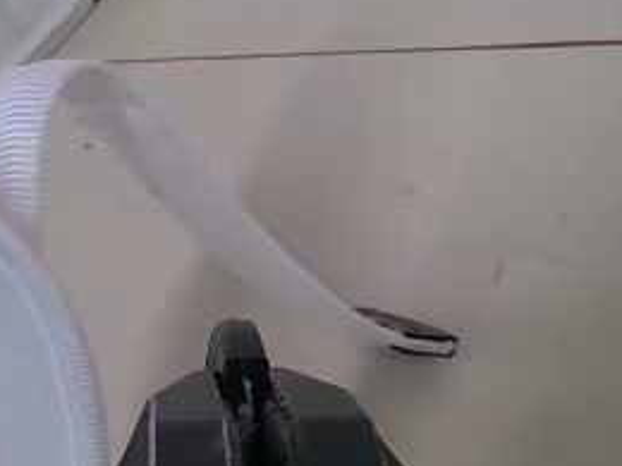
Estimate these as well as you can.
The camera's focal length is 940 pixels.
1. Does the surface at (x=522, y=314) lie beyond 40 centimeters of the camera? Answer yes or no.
No
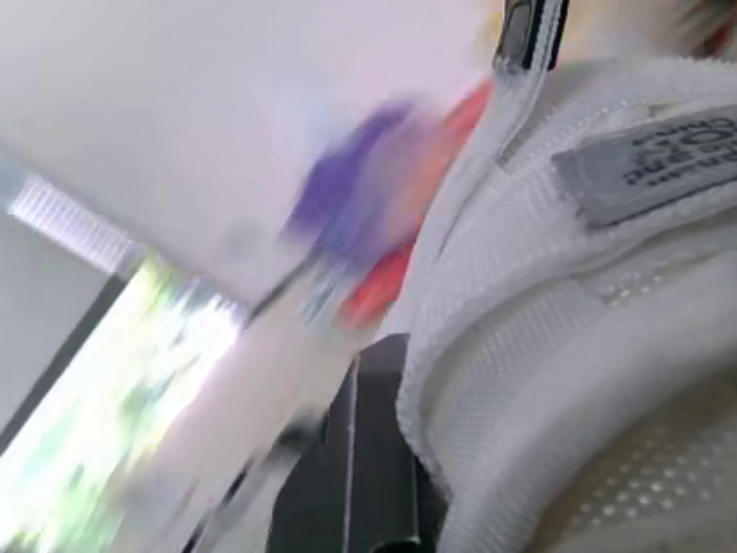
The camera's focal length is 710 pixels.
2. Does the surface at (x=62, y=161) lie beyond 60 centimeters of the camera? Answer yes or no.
Yes
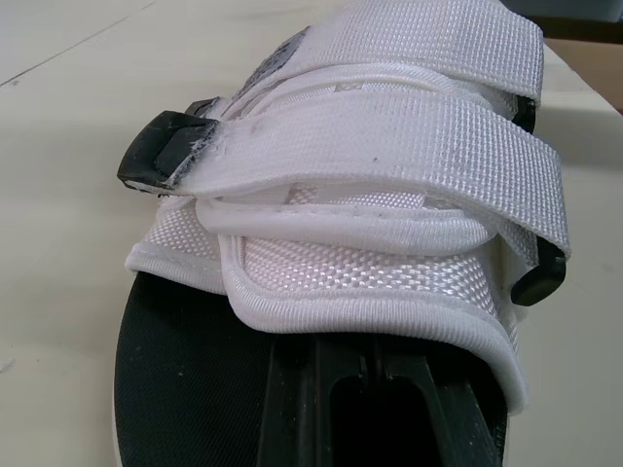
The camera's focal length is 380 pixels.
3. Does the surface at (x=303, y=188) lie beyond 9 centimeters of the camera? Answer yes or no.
No
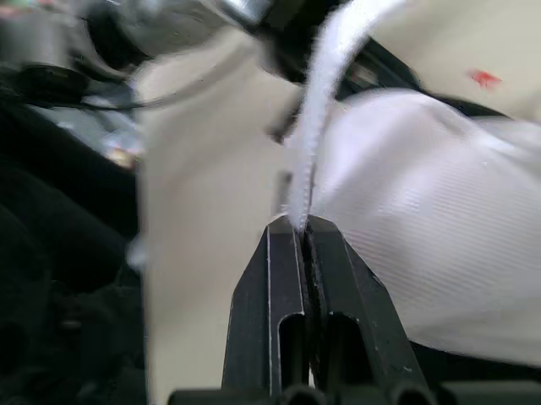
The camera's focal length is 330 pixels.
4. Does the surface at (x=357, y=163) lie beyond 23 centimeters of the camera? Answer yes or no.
No
